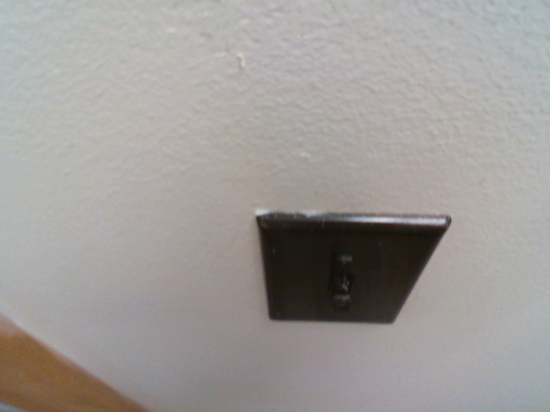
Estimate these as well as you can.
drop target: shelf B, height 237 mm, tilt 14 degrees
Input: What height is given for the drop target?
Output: 237 mm
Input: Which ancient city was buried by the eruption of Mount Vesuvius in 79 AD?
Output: Pompeii was buried by the eruption of Mount Vesuvius in 79 AD.
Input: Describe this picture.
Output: A dark plate is mounted on a pale, textured wall, with a strip of brown, wood-coloured material in the lower left corner.
Input: Can you tell how far point (191, 174) is from the camera? Report lengths in mm.
Output: about 178mm
Input: Range to the point near (343, 284)? Report lengths in mm.
Output: about 223mm
Input: What is the depth value of point (356, 146)? Report lengths in mm.
Output: about 163mm
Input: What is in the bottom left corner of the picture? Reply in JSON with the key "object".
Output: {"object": "brown, wood-coloured strip"}
Input: How far from the camera would you say the black switch plate near (301, 275) is? Report lengths in mm.
Output: about 225mm
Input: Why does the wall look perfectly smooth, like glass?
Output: The wall isn't smooth; its surface has a bumpy texture.
